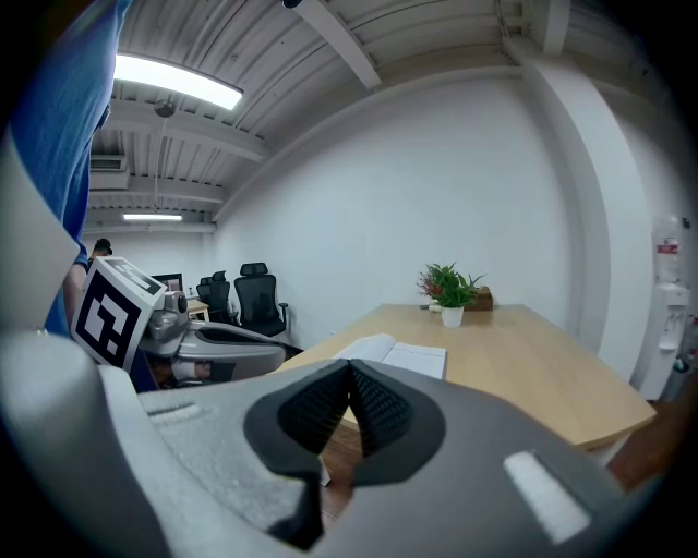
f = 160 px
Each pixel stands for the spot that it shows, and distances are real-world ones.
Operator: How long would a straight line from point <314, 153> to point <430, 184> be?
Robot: distance from point <314, 153> to point <430, 184> is roughly 1.31 m
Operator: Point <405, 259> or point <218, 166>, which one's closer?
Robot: From the camera's viewpoint, the closer of point <218, 166> and point <405, 259> is point <405, 259>.
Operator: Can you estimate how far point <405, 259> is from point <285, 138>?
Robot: The distance from point <285, 138> to point <405, 259> is 2.09 m.
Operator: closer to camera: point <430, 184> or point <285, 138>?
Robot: Point <430, 184> and point <285, 138> differ in depth, and the closer of them is point <430, 184>.
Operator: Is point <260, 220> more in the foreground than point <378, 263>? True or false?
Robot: False.
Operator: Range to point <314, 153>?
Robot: From where the picture was taken, point <314, 153> is about 1.53 m away.
